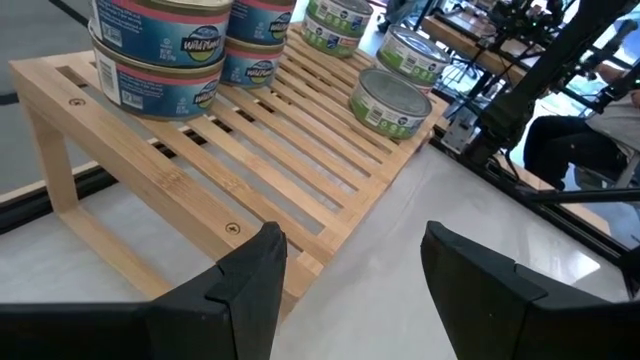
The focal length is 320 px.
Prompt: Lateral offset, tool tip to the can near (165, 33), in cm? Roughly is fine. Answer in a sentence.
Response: The lateral move that lines the hand up with the can near (165, 33) is 10 cm left.

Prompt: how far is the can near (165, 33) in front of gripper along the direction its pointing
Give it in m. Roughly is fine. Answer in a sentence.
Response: The approach-axis offset between the TCP and the can near (165, 33) is 0.11 m.

